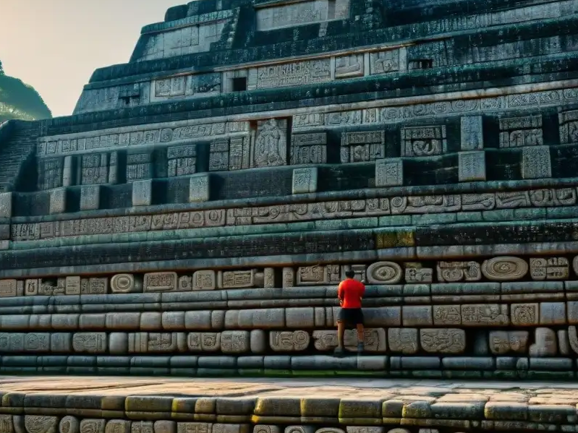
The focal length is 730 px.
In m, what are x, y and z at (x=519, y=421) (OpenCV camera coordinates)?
(1.45, 1.29, 4.62)

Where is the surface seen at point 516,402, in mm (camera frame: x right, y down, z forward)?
(1520, 1245, 4909)

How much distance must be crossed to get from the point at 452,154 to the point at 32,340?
6265 mm

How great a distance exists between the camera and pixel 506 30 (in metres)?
11.8

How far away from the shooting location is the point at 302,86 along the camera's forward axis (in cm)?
1149

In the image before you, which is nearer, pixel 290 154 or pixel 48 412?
pixel 48 412

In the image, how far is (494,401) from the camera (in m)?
4.96

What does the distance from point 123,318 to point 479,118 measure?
5.46m

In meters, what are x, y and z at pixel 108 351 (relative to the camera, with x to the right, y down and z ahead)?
(-2.41, 1.81, 9.70)

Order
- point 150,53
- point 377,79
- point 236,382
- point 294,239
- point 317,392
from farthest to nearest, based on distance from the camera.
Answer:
point 150,53 > point 377,79 > point 294,239 > point 236,382 > point 317,392

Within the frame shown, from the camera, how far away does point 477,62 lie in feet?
39.3

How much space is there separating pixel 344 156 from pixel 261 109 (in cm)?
163

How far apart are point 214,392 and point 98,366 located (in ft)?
13.7

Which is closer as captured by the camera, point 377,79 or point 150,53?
point 377,79

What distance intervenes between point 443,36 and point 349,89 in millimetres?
2565

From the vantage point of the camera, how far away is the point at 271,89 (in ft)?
38.3

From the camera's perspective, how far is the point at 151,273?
989 centimetres

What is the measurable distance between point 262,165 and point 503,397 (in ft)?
20.1

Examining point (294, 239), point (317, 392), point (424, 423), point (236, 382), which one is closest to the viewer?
point (424, 423)

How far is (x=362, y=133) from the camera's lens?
34.1ft

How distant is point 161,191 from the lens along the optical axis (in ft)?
35.8

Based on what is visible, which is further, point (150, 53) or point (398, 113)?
point (150, 53)

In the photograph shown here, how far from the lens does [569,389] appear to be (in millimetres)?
6261
